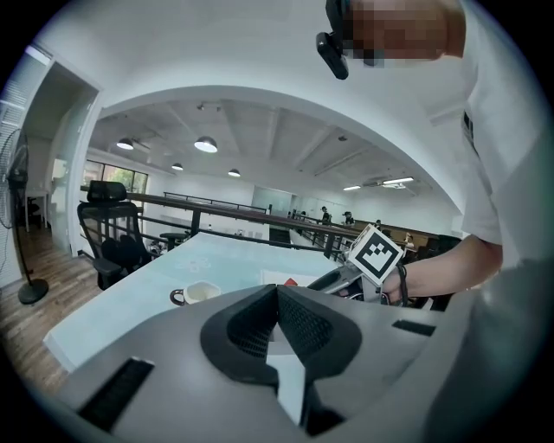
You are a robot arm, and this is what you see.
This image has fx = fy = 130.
Q1. Is the camera closer to the pale blue table at <164, 273> than to the white mug at <195, 294>? Write 1 for yes and 0 for no.
A1. 0

Q2. Is the camera closer to the point at <254, 161> than to the point at <196, 268>? Write 1 for yes and 0 for no.
A2. 0

Q3. Is the camera closer to the point at <196, 225> than to the point at <207, 187>? Write 1 for yes and 0 for no.
A3. 1

Q4. Is the camera closer to the point at <382, 176> than to the point at <246, 120>? Write 1 for yes and 0 for no.
A4. 0

Q5. What is the distance between the camera and the point at <396, 224>, in metres? Just the number.
A5. 4.01

